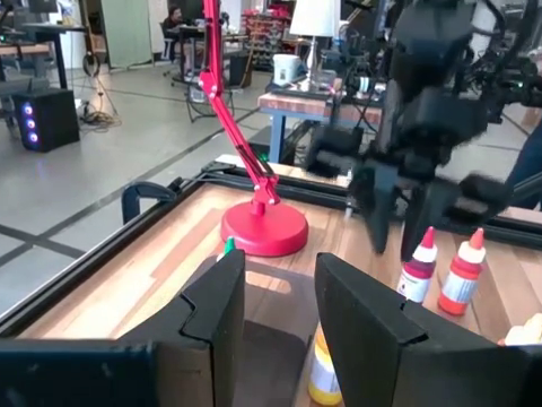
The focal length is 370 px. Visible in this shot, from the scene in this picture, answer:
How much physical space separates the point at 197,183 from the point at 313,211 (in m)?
0.250

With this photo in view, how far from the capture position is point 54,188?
2712 millimetres

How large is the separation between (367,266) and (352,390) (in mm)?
510

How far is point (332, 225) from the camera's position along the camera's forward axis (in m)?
0.678

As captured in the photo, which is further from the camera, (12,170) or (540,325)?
(12,170)

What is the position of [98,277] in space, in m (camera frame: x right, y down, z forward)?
(-0.236, 0.101, 0.488)

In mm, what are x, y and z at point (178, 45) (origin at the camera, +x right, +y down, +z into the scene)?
(-1553, -2648, 6083)

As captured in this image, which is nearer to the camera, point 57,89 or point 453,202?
point 453,202

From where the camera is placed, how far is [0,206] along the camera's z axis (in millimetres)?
2399

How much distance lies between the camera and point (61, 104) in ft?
11.075

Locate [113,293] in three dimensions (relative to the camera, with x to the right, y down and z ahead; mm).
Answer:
(-205, 117, 463)

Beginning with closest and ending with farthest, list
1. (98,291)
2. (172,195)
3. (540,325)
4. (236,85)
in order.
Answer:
(540,325) < (98,291) < (172,195) < (236,85)

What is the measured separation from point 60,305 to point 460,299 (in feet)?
1.651

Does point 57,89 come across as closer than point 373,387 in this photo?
No

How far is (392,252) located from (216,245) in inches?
11.41

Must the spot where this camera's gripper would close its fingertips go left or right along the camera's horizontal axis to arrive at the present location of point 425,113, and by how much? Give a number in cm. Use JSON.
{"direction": "right", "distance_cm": 12.0}

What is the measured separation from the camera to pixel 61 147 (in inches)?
137.25

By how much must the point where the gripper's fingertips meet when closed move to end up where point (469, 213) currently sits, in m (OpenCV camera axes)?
(0.188, -0.011, 0.255)

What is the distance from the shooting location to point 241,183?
31.05 inches

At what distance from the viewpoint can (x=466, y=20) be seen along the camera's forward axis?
320mm

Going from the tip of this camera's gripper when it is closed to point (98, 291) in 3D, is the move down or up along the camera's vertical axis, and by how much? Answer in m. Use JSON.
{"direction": "down", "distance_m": 0.094}

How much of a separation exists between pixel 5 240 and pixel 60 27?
2.494m

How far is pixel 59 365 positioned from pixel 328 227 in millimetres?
648

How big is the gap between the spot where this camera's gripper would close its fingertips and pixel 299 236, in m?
0.490

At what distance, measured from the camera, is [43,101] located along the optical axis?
3.208m

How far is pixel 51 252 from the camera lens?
1.987 m

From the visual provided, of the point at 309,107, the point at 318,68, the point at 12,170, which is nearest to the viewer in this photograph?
the point at 309,107
